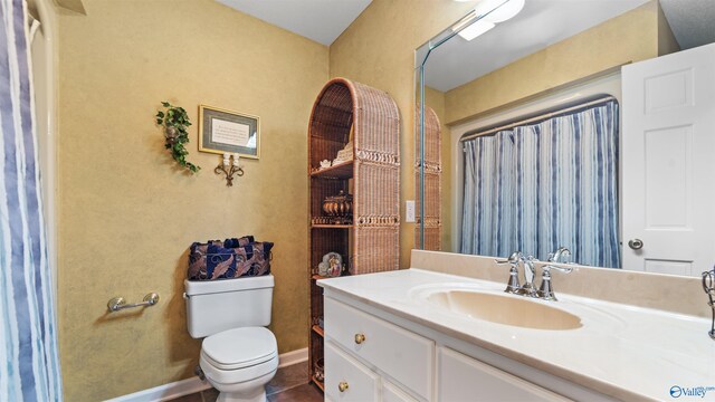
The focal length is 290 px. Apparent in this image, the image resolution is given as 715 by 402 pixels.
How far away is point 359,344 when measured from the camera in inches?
40.1

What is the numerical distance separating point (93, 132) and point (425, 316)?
1.88 m

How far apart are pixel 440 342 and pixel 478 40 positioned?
1.26 meters

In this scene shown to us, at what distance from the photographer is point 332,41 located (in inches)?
93.1

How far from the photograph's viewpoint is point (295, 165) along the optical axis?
7.29ft

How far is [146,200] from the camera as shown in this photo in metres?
1.68

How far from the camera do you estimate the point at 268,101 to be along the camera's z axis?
2.11 metres

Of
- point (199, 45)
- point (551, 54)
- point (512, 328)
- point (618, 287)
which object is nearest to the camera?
point (512, 328)

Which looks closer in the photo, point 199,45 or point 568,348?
point 568,348

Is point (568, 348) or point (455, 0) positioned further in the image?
point (455, 0)

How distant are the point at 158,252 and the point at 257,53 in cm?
147

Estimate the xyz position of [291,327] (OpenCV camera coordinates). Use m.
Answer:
(-0.49, 0.93, 2.15)

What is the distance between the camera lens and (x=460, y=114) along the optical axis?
1388 millimetres

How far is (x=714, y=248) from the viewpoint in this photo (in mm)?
736

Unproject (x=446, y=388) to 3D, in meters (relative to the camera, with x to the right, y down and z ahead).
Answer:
(0.22, 0.45, 0.71)

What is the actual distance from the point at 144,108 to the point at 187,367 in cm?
155

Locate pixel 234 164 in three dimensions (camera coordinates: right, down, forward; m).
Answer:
(-0.81, -0.24, 1.92)

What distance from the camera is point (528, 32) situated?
1.15 m

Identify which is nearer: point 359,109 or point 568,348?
point 568,348

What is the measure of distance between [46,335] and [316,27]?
87.5 inches

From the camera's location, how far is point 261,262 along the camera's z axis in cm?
186

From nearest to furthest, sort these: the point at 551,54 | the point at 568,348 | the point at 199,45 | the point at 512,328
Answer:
the point at 568,348
the point at 512,328
the point at 551,54
the point at 199,45

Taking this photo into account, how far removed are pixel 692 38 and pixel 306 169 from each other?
1.97 metres
